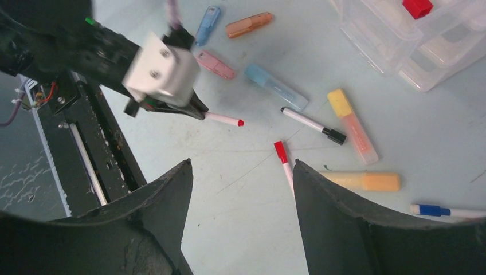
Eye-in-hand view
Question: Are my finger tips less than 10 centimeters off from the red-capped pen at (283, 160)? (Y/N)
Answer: N.

